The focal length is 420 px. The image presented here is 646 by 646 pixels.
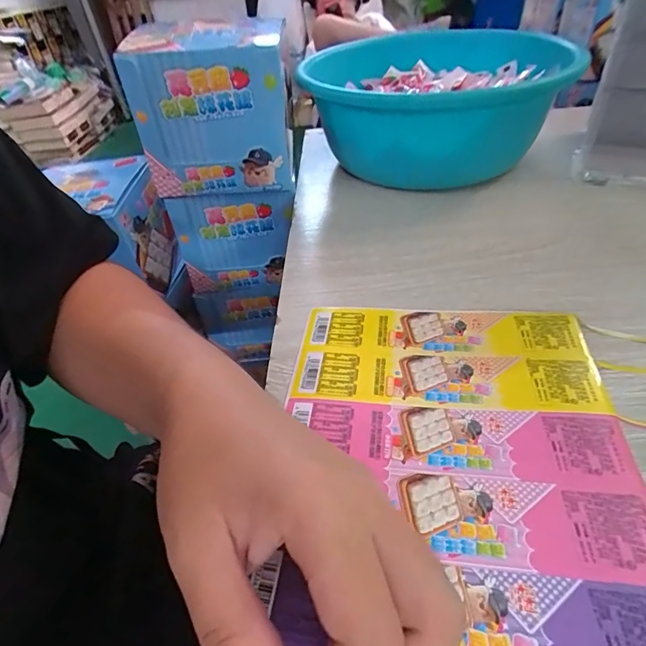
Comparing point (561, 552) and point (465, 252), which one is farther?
point (465, 252)

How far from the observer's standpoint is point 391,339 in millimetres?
280

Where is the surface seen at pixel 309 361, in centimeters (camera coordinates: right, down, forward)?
(-0.8, 2.5, 27.2)

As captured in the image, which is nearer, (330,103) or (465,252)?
(465,252)

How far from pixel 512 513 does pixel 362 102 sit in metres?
0.329

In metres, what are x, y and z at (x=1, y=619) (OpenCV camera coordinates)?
(-0.194, 0.180, 0.254)

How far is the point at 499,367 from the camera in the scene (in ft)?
0.818

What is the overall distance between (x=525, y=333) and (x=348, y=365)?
112mm

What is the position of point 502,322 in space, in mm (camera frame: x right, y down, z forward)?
(118, -1, 276)

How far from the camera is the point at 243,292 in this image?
553 millimetres

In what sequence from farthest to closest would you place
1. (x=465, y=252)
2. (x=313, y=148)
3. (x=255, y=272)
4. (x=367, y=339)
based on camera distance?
1. (x=313, y=148)
2. (x=255, y=272)
3. (x=465, y=252)
4. (x=367, y=339)

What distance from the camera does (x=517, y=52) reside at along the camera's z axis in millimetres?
441

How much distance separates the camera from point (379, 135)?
1.267 ft

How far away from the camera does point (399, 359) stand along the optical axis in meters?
0.268

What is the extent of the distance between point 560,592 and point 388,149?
359 millimetres

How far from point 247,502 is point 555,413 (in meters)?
0.171

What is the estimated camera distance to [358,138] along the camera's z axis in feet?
1.354

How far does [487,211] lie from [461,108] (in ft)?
0.319

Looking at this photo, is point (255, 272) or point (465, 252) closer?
point (465, 252)

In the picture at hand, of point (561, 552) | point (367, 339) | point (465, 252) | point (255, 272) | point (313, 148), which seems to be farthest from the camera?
point (313, 148)

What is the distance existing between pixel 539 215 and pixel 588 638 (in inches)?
12.52

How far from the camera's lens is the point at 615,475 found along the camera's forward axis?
19.4cm

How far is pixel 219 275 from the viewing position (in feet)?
1.751
